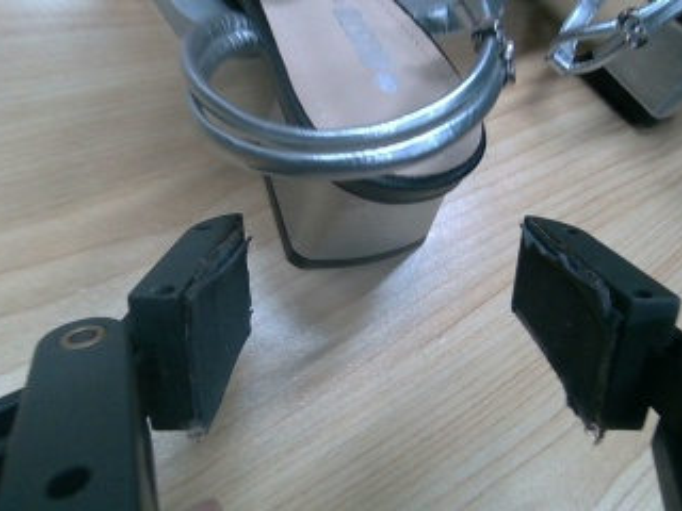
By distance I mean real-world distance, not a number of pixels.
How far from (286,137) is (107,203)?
0.254 ft

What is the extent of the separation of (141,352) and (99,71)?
13.4 centimetres

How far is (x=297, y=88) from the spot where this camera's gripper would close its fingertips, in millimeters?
44

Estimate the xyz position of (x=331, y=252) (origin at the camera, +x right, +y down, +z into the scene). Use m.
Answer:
(-0.003, -0.001, 0.143)

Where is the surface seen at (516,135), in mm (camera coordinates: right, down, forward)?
(78, -53, 202)

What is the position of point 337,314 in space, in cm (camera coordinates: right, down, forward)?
(-0.1, 1.8, 14.3)

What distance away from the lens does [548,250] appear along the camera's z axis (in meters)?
0.093

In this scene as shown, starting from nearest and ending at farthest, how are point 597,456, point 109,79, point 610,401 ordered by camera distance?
point 610,401
point 597,456
point 109,79

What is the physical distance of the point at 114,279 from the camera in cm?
13.2

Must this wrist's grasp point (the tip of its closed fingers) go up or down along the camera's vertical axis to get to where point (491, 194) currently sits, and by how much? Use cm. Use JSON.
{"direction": "up", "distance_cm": 1.9}

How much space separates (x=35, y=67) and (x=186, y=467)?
140 millimetres

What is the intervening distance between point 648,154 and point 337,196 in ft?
0.603

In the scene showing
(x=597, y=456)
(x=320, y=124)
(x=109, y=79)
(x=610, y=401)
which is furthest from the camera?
(x=109, y=79)

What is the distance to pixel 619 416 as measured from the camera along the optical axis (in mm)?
77

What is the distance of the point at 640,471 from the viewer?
0.143 m

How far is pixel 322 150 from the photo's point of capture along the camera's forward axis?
0.093 metres

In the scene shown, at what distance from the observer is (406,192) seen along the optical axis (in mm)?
115

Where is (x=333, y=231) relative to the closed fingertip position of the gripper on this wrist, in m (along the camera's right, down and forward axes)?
(-0.010, -0.002, 0.024)

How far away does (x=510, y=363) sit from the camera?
150 mm

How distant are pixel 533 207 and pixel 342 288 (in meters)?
0.091

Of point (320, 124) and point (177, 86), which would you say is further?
point (177, 86)

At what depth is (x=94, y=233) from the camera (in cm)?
13.7

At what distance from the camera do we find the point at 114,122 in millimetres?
155

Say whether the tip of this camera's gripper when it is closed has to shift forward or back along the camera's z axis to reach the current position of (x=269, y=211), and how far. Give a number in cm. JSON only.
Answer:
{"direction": "forward", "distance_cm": 4.6}

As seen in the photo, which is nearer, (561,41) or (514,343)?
(514,343)

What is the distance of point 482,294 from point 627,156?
119 mm

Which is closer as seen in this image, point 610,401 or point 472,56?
point 610,401
